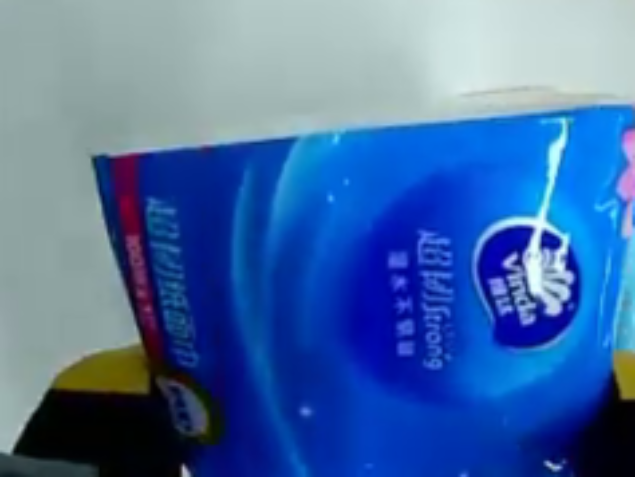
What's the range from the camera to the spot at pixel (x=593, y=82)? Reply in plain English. Relative to the camera, the spot at pixel (x=593, y=82) sits at a depth of 179 mm.
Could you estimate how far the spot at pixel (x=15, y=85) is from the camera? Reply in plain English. Measured from the camera, the spot at pixel (x=15, y=85) is 172 mm away.
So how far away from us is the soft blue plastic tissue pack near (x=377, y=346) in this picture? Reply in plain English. The distance from the camera to the soft blue plastic tissue pack near (x=377, y=346) comes out to 78 mm.
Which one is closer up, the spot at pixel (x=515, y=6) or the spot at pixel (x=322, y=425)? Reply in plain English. Comparing the spot at pixel (x=515, y=6) and the spot at pixel (x=322, y=425), the smaller distance from the camera belongs to the spot at pixel (x=322, y=425).
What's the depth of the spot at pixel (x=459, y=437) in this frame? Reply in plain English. The spot at pixel (x=459, y=437) appears at a camera distance of 83 mm.
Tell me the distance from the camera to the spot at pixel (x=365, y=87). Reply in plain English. The camera depth at the spot at pixel (x=365, y=87) is 177 mm.
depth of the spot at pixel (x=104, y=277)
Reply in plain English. The spot at pixel (x=104, y=277) sits 193 mm from the camera.
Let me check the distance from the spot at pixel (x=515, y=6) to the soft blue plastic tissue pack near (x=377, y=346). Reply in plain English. distance from the spot at pixel (x=515, y=6) to the soft blue plastic tissue pack near (x=377, y=346) is roughly 156 mm
